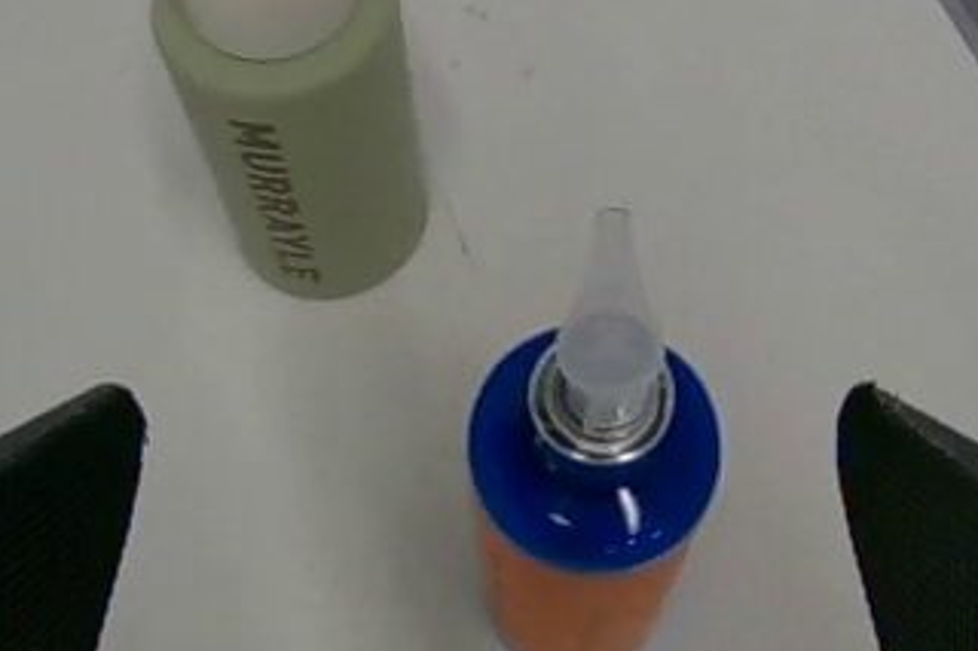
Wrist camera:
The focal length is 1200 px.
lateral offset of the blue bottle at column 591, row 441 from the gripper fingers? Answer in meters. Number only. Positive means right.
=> 0.019
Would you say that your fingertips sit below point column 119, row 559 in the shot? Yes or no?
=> no
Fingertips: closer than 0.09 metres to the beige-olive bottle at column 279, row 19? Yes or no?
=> no
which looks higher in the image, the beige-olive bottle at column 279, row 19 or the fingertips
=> the beige-olive bottle at column 279, row 19
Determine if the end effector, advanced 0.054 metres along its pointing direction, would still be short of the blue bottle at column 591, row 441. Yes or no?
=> no
